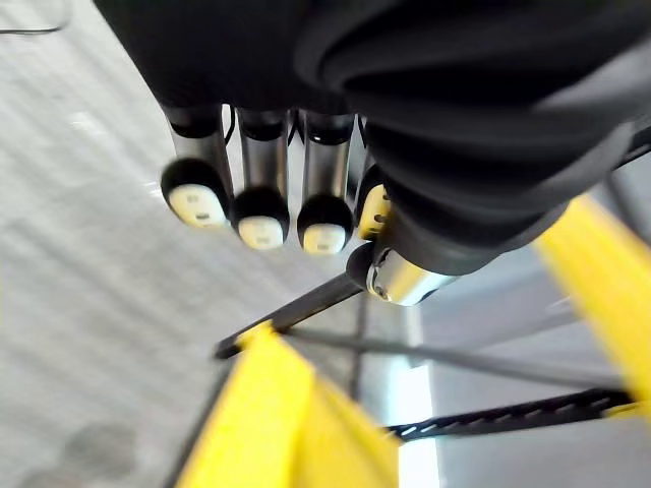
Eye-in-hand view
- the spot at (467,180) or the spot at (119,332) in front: the spot at (467,180)
